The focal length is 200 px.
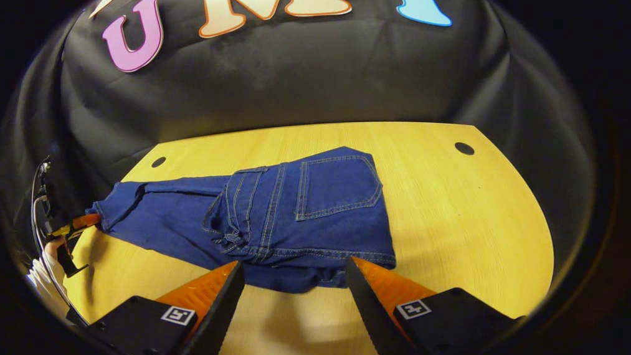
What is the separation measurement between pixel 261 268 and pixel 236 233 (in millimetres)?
63

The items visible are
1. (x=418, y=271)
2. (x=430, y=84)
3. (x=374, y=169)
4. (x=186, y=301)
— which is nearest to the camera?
(x=186, y=301)

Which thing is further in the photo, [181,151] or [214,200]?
[181,151]

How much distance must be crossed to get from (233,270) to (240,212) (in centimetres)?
15.8

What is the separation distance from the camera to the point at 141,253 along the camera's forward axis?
0.231 meters

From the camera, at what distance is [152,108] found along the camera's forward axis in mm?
428

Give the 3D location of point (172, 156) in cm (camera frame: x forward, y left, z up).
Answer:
(49.2, 43.3, 7.7)

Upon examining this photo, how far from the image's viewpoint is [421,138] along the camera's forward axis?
0.440 meters

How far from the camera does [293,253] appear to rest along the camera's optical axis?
0.208 metres

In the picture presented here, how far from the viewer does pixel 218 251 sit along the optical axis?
0.777ft

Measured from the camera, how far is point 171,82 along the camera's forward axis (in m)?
0.381

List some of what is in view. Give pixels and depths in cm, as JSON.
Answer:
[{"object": "yellow wooden table", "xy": [456, 212], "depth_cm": 26.2}]

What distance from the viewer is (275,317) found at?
0.565ft

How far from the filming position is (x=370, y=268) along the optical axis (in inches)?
4.98

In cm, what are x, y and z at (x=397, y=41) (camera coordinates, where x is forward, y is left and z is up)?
(34.3, -21.3, 37.2)

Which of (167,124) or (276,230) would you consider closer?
(276,230)

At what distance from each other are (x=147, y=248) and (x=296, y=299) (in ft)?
0.912

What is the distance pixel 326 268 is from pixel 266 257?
0.071 m
